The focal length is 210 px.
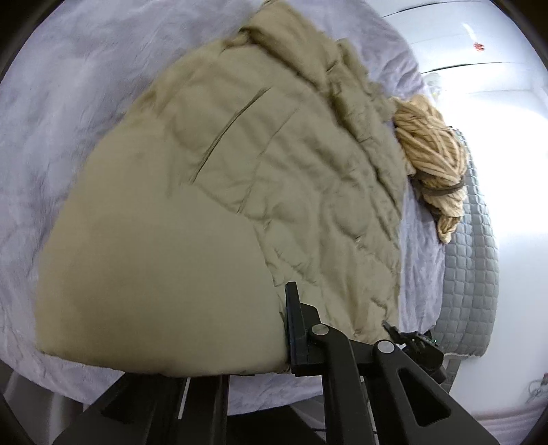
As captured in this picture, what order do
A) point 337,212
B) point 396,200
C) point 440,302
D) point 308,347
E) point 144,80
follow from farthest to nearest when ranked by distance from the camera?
point 440,302 → point 396,200 → point 337,212 → point 144,80 → point 308,347

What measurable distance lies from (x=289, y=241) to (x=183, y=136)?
0.104m

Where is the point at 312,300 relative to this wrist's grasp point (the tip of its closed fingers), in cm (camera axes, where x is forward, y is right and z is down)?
(3.7, 3.1, 2.1)

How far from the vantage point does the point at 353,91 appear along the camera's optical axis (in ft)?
0.941

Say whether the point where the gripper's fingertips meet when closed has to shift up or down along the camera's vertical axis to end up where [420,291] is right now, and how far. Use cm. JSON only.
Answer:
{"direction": "down", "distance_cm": 18.6}

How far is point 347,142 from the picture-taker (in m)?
0.252

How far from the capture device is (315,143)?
0.191 meters

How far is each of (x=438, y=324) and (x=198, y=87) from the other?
1.308 meters

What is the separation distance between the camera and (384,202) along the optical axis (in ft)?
1.186

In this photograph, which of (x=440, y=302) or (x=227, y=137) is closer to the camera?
(x=227, y=137)

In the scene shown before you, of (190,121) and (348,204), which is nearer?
(190,121)

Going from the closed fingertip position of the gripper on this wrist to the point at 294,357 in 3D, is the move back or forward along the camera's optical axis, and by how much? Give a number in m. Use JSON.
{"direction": "back", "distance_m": 0.064}

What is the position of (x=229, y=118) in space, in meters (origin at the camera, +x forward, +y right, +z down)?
(0.130, -0.032, -0.080)

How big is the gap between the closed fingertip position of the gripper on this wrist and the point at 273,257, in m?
0.021

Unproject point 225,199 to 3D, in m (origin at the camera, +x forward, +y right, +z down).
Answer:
(0.127, -0.031, -0.021)

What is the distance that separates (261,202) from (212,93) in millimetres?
87

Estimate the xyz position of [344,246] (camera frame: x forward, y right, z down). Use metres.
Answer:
(0.209, 0.070, 0.015)

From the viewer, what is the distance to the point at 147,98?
0.305 ft

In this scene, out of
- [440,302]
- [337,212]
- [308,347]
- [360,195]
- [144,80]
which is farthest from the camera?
[440,302]

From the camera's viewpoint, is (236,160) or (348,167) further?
(348,167)

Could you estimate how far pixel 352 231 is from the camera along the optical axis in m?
0.225

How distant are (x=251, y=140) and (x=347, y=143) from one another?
6.32 inches

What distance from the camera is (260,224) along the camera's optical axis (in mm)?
141

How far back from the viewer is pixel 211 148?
4.84 inches

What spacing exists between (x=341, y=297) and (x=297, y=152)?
145 millimetres

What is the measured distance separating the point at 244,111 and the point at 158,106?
2.54 inches

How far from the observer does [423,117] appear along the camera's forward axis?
19.75 inches
